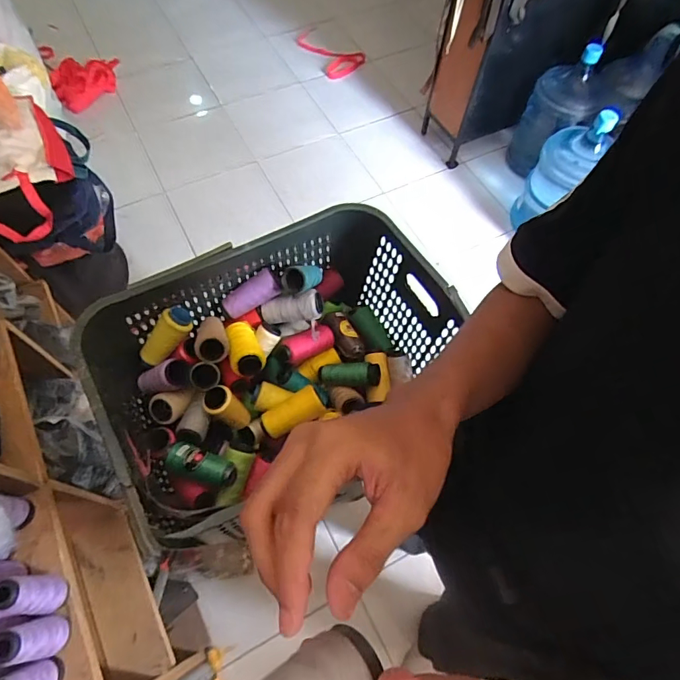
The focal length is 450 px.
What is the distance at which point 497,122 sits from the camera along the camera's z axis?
1839mm

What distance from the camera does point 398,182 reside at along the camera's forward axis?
6.266 feet

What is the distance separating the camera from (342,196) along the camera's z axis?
184.5 centimetres

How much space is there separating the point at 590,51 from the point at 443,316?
1397 millimetres

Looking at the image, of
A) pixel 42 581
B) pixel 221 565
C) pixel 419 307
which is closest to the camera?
pixel 42 581

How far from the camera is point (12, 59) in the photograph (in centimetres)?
124.1

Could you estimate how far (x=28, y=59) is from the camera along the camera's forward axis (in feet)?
4.161

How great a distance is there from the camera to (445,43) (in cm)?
157.0

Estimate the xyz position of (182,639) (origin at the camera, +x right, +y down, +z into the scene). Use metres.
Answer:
(-0.380, 0.724, 1.098)

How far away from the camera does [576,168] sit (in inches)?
58.15

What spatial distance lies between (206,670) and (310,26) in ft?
8.872

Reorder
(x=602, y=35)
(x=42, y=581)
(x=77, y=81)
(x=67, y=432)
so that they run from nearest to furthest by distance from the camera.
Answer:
(x=42, y=581), (x=67, y=432), (x=602, y=35), (x=77, y=81)

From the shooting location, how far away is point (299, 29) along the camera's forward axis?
229.0 cm

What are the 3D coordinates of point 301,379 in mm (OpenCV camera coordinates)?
(-72, 74, 857)

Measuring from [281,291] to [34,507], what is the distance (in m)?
0.511

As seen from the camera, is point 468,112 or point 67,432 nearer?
point 67,432

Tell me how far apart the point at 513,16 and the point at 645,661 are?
5.535 ft

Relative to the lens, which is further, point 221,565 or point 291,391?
point 221,565

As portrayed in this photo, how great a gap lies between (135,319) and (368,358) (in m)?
0.422

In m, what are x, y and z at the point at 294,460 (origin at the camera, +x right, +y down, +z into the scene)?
(-0.022, 0.058, 0.221)

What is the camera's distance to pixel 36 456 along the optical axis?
75.1 centimetres

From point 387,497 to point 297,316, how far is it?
25.02 inches

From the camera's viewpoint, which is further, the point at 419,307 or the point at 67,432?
the point at 67,432
